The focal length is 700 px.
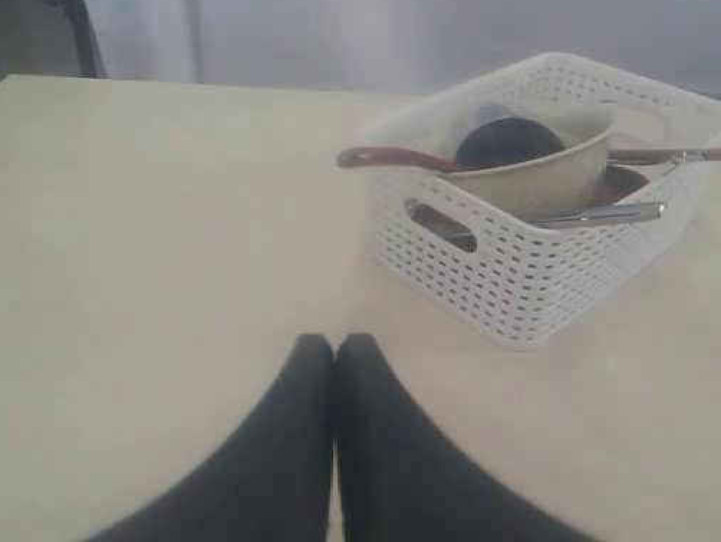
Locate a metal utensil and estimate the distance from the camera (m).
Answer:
(601, 216), 0.365 m

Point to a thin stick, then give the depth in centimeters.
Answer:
[701, 155], 39.7 centimeters

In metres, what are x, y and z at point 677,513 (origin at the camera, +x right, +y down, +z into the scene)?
(0.142, 0.108, 0.335)

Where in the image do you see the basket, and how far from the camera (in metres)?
(514, 256), 0.361 metres

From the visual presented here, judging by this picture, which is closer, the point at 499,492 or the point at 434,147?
the point at 499,492

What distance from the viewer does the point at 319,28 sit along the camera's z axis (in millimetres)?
889

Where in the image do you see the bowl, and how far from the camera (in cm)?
(556,178), 37.5 cm

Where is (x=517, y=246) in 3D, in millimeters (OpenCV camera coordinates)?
(78, -12, 356)

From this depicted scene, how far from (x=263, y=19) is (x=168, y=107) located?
29.2cm

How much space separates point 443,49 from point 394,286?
54.0 centimetres

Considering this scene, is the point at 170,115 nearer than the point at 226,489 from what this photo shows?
No

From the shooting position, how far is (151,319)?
0.422 metres

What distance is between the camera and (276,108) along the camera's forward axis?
0.662 m

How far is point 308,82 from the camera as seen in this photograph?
3.103 feet

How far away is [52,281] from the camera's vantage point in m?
0.447

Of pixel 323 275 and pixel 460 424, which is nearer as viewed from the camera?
pixel 460 424

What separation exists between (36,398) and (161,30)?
639 millimetres

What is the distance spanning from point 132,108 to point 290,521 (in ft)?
2.110

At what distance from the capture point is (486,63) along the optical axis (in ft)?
2.966

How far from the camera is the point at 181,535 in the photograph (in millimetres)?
61

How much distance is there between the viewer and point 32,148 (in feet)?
1.907
